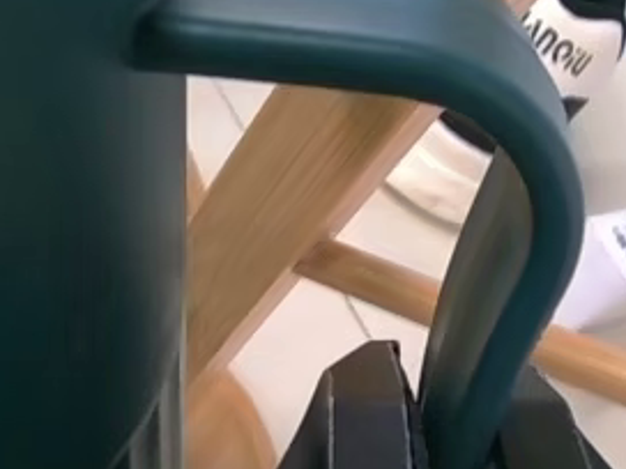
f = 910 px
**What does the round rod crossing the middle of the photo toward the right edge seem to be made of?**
It seems to be made of wood.

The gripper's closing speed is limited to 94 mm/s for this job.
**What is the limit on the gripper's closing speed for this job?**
The gripper's closing speed is limited to 94 mm/s.

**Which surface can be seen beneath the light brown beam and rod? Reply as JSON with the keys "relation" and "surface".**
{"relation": "under", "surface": "pale floor with thin lines"}

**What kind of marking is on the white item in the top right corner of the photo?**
Dark printed lettering

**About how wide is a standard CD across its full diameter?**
A standard CD is about 12 centimetres across.

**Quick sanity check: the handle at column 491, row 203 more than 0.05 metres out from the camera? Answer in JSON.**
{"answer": true}

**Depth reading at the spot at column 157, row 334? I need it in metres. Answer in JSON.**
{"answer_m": 0.077}

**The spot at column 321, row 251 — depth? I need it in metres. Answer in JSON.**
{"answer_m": 0.172}

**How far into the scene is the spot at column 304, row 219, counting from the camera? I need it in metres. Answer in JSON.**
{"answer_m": 0.160}

